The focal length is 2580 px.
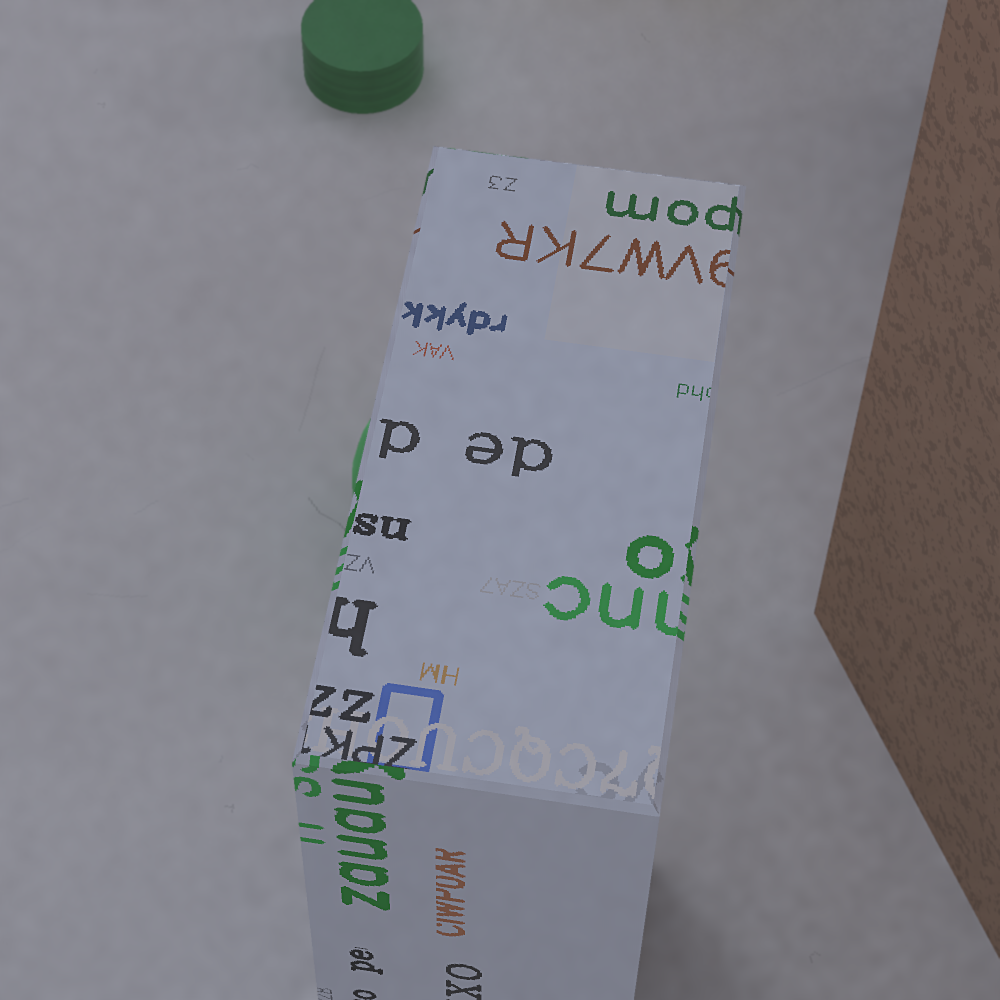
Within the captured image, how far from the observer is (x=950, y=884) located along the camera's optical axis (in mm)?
452

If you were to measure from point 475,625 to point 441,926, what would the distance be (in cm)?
3.9

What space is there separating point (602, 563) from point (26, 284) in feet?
0.906

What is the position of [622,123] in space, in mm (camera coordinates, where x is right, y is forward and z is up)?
(26, 551, 80)

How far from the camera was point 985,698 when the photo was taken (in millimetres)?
414

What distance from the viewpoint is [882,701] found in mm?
461

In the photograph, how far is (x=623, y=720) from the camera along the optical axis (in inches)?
10.40

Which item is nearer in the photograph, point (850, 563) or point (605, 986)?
point (605, 986)

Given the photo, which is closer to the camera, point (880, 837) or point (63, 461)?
point (880, 837)

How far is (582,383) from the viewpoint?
0.288 m

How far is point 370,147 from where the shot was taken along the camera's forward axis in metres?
0.546

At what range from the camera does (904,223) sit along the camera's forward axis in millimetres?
388

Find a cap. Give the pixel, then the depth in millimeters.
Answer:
[362,53], 543 millimeters

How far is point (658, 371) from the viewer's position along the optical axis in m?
0.289

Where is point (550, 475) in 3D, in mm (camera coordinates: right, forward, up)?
(5, 281, 3)

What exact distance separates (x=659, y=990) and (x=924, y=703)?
67 mm

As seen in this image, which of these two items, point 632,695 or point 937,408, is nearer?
point 632,695

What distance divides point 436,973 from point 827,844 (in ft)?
0.557
